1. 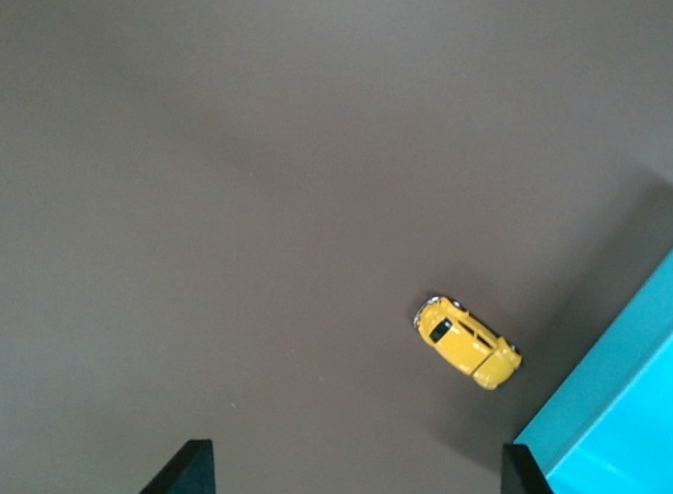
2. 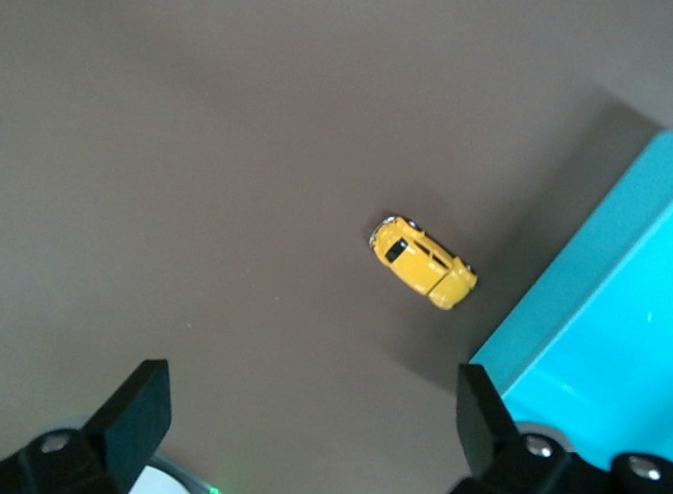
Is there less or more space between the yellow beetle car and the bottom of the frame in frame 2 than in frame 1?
More

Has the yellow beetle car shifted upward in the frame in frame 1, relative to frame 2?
No

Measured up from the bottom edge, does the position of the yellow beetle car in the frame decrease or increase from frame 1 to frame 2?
Increase

